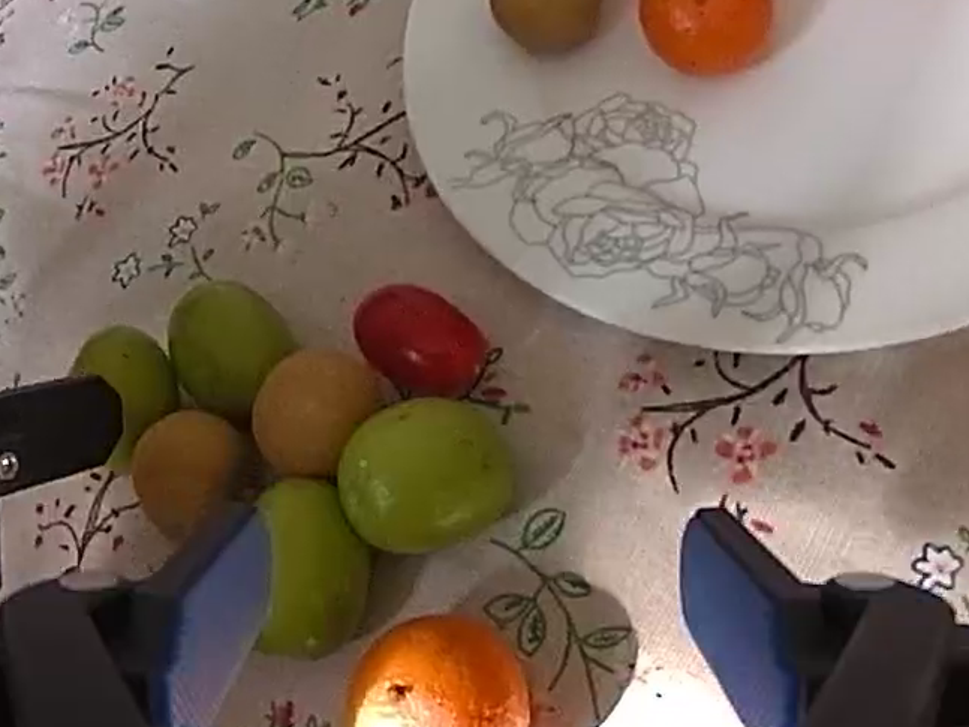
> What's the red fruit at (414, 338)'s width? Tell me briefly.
Probably around 0.020 m.
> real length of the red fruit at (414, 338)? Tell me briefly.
I'd guess 0.030 m.
